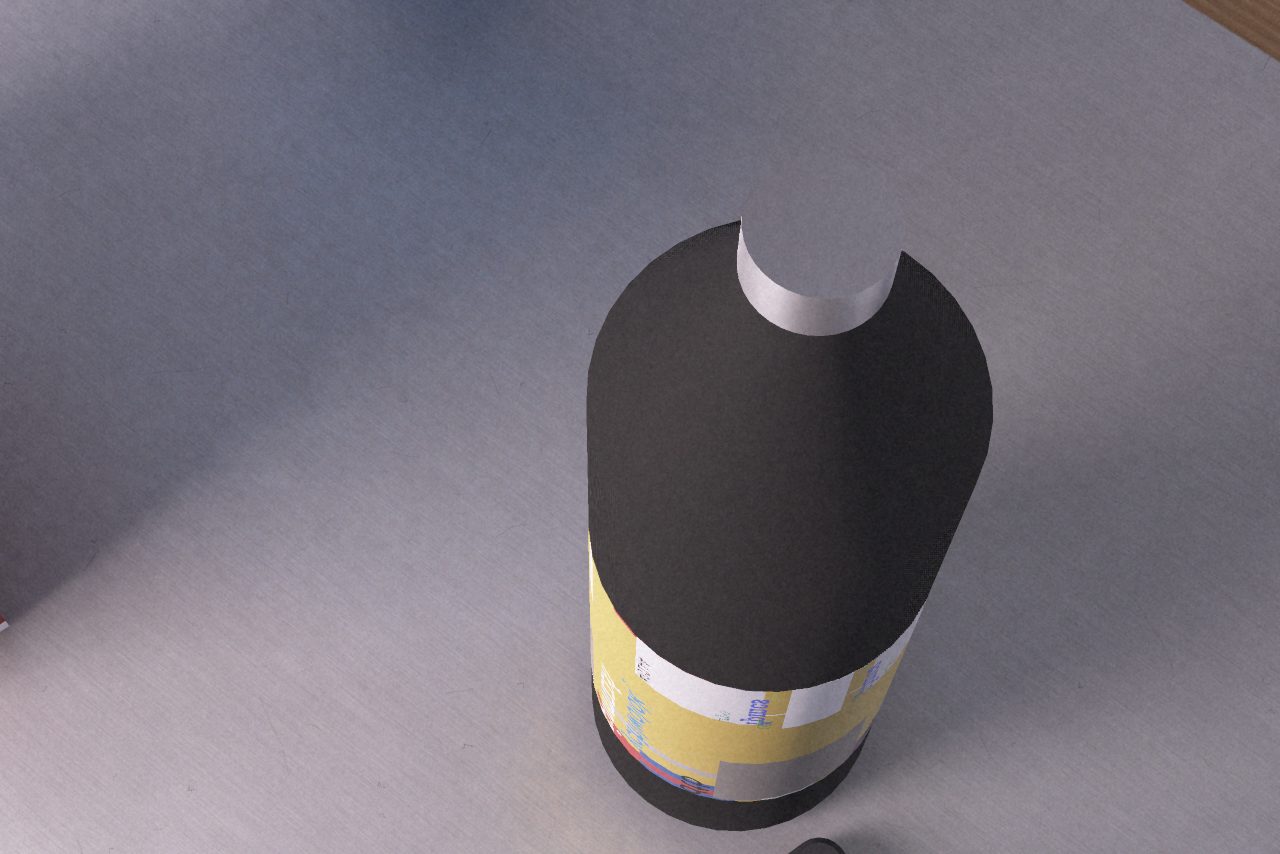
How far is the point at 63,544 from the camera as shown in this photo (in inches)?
27.77

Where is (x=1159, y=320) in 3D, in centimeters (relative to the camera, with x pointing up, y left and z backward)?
(3.6, -17.5, -74.2)

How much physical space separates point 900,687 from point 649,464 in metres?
0.260

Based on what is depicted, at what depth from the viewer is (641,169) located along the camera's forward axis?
761 mm

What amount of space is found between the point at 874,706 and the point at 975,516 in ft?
0.427

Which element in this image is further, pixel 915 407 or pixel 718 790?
pixel 718 790

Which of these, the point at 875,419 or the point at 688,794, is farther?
the point at 688,794

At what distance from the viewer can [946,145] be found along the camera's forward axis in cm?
76.7

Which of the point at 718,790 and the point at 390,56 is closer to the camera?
the point at 718,790

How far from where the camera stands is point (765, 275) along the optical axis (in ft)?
1.308

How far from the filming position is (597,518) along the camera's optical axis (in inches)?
19.89

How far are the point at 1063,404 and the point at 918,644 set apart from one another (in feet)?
0.322

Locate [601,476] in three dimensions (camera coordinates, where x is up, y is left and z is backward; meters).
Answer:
(-0.011, 0.008, -0.473)

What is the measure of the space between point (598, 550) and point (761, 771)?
11.1 centimetres

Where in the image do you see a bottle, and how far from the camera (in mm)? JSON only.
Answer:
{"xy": [772, 493], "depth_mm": 442}

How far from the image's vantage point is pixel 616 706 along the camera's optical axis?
2.014 feet

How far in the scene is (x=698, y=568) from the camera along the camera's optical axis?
18.13 inches

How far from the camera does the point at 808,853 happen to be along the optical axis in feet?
2.160
